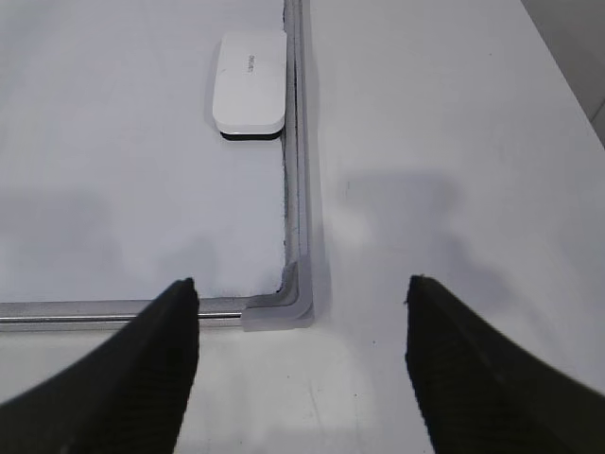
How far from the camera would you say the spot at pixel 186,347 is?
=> ~4.2 inches
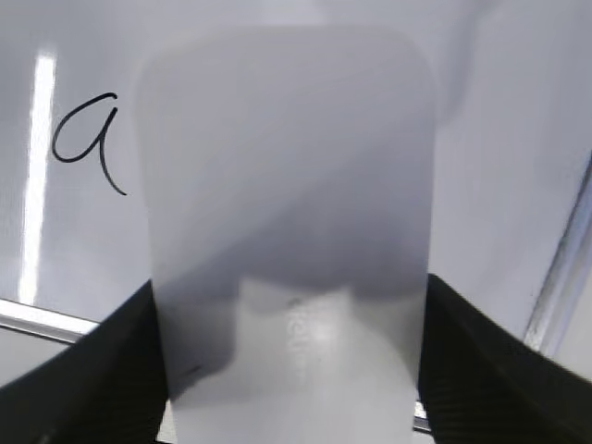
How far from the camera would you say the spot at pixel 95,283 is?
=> ~10.9 inches
